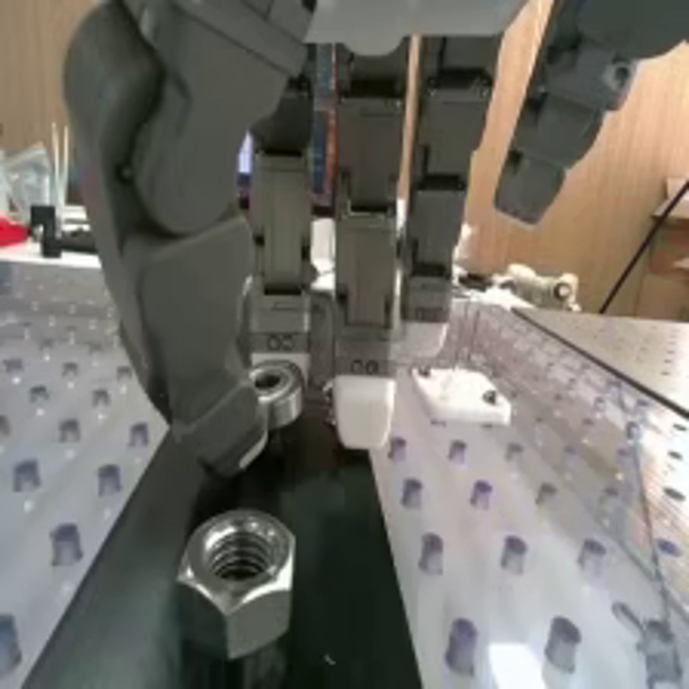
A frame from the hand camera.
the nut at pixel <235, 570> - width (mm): 17
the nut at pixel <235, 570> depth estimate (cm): 7.8
